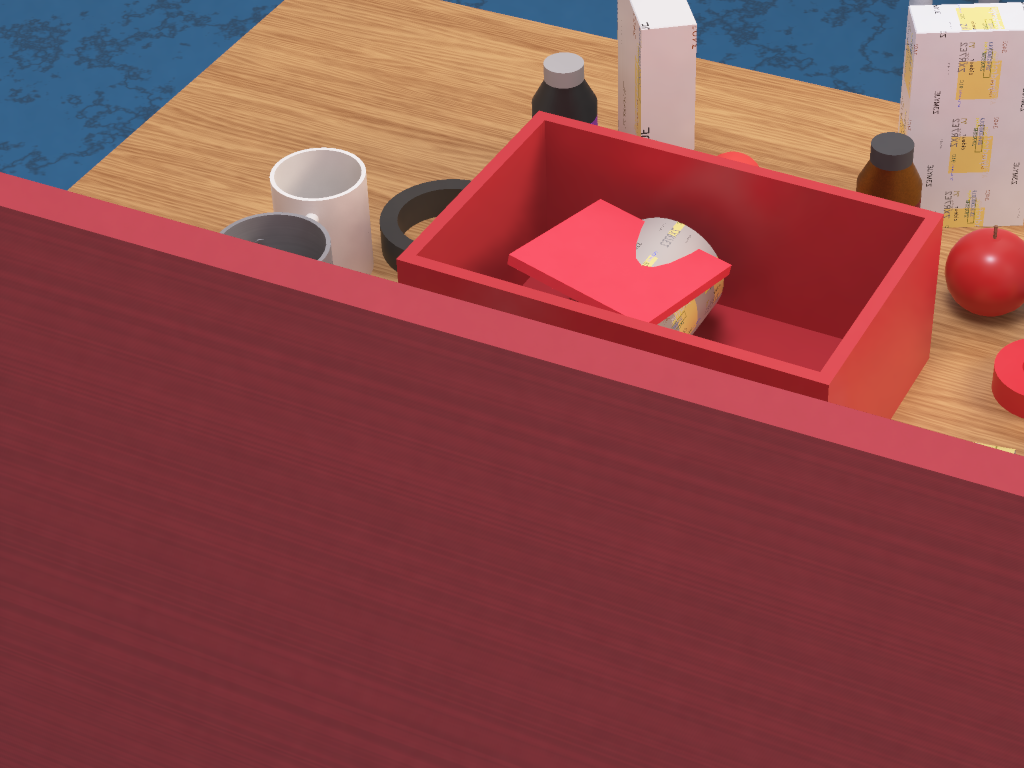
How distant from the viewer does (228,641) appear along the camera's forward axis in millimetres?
1030

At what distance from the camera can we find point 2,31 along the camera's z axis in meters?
3.39

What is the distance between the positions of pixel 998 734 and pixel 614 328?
637 mm

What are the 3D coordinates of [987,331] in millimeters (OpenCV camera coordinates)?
(332, -37, 1624)

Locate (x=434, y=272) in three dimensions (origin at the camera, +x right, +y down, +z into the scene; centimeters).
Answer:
(-5.0, -7.2, 149.7)

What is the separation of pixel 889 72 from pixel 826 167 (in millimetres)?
1481

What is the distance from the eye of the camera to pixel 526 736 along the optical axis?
3.186ft

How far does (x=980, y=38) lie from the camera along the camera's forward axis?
1622 millimetres

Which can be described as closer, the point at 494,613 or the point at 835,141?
the point at 494,613

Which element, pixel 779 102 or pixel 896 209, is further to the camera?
pixel 779 102

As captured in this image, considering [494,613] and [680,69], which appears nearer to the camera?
[494,613]

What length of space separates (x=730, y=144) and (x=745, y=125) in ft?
0.10

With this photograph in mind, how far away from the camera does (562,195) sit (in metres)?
1.67

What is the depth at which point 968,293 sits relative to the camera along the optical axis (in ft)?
5.28

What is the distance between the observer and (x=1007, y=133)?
1671 millimetres

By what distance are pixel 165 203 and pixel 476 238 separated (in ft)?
1.03

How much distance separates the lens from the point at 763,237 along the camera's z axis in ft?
5.25
